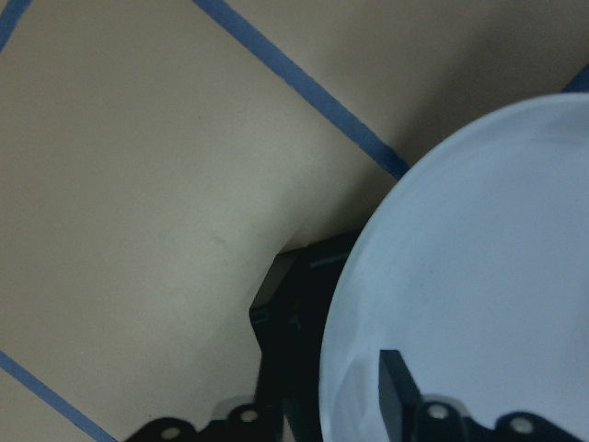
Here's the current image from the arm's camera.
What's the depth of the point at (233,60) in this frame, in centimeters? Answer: 20.5
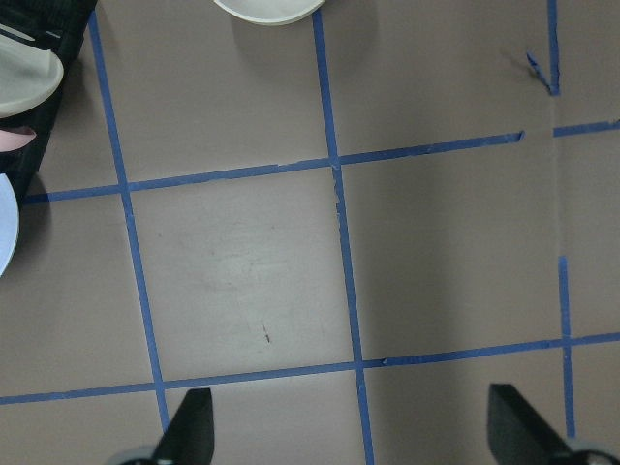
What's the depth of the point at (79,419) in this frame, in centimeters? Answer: 55.3
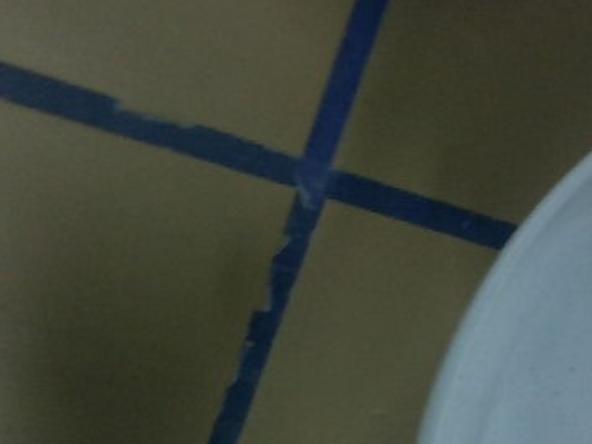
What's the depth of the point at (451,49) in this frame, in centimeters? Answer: 24.1
